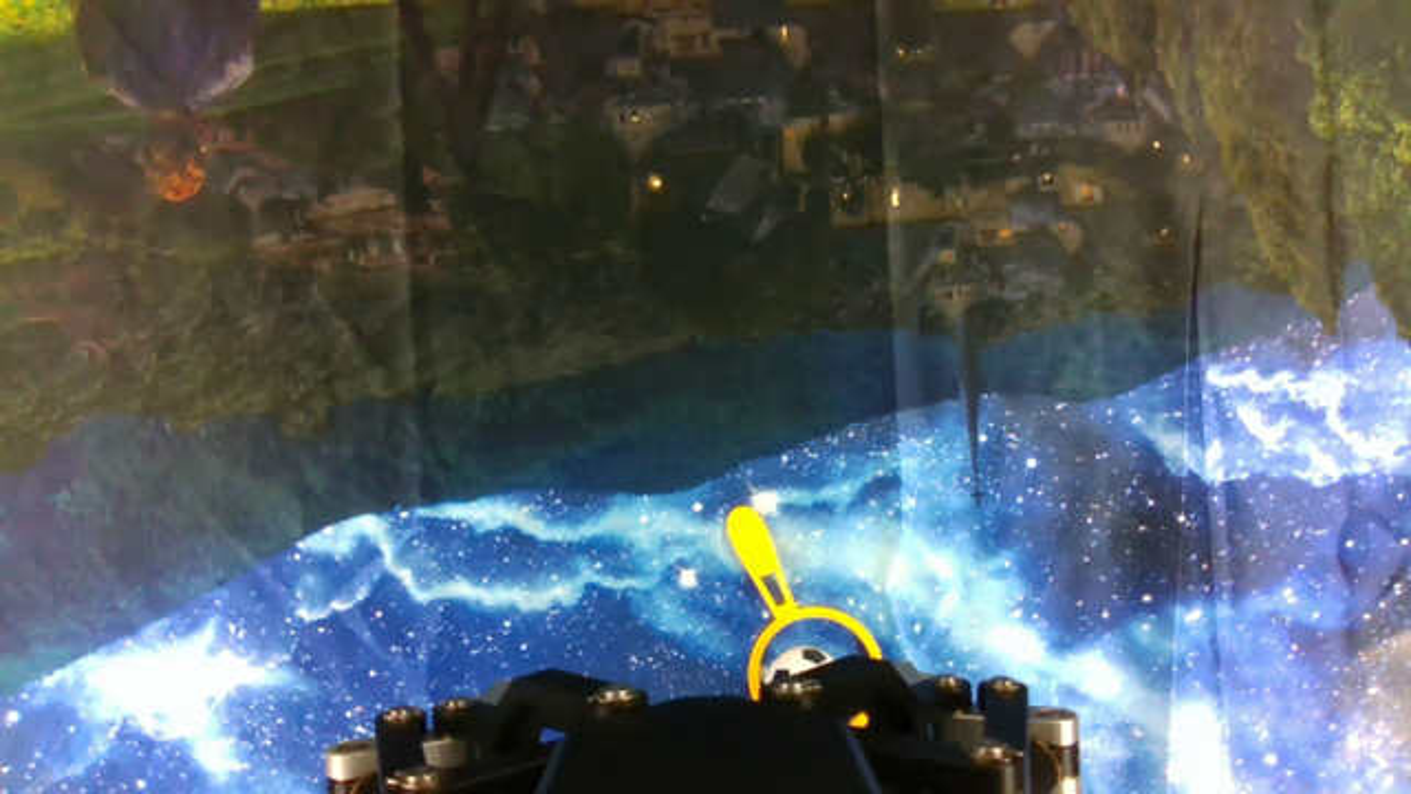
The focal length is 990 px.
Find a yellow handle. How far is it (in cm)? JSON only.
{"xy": [746, 528], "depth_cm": 44.3}
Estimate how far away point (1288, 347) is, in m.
0.444
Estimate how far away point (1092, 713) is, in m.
0.442
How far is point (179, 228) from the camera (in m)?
0.443
